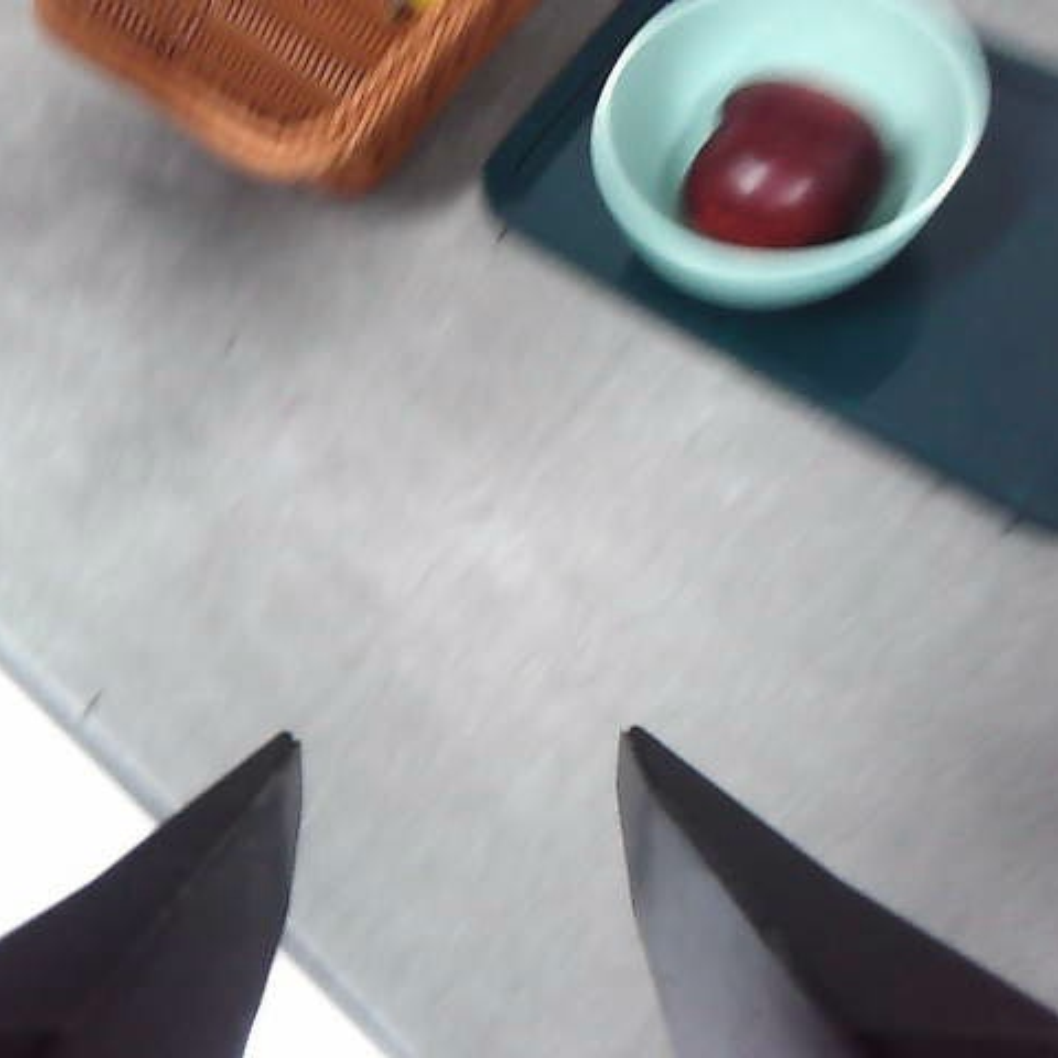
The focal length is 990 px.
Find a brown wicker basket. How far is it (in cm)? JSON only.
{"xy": [300, 89], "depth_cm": 45.3}
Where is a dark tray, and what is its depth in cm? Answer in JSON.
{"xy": [988, 353], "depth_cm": 33.9}
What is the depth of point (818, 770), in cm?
31.1
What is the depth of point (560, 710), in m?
0.336
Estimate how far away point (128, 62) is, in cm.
40.5
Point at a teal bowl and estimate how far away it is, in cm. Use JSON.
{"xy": [904, 60], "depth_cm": 34.3}
